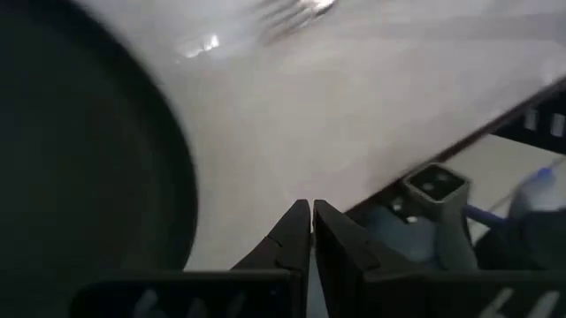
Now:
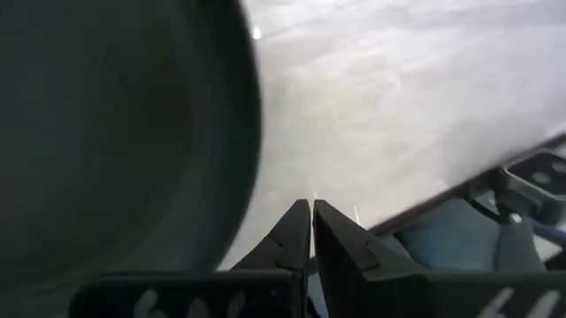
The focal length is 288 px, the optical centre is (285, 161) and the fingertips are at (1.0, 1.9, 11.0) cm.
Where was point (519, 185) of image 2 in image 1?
[413, 193]
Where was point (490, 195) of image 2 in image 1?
[397, 201]
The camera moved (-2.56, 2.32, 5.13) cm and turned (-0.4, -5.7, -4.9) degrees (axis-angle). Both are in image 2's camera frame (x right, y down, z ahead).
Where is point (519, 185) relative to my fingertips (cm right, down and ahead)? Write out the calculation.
In image 1: (413, 193)
Lens distortion: small
Corrected for the turn = (413, 193) rotated by (0.4, 5.7, 4.9) degrees = (445, 205)
Parallax in x = 445 − 519 = -74 px
Pixels from centre = 445 − 285 = 160 px
Depth = (focal length × move right − pixels from centre × move ahead) / parallax = (288 × (-2.56) − 160 × 5.13) / (-74) = (-737.28 − 820.8) / (-74) = -1558.08 / (-74) = 21.1 cm
Right of the camera ≈ 17.4 cm
Down from the camera ≈ 1.7 cm
From the fingertips = (right, down, depth) − fingertips = (17.4, 1.7, 21.1) − (1.0, 1.9, 11.0) = (16.4, -0.2, 10.1) cm
Between the fingers? no
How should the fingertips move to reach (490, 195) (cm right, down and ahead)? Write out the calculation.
In image 1: (397, 201)
Lens distortion: small
Corrected for the turn = (397, 201) rotated by (0.4, 5.7, 4.9) degrees = (427, 212)
Parallax in x = 427 − 490 = -63 px
Pixels from centre = 427 − 285 = 142 px
Depth = (focal length × move right − pixels from centre × move ahead) / parallax = (288 × (-2.56) − 142 × 5.13) / (-63) = (-737.28 − 728.46) / (-63) = -1465.74 / (-63) = 23.3 cm
Right of the camera ≈ 16.9 cm
Down from the camera ≈ 2.8 cm
From the fingertips = (right, down, depth) − fingertips = (16.9, 2.8, 23.3) − (1.0, 1.9, 11.0) = (15.9, 0.9, 12.3) cm
Between the fingers? no
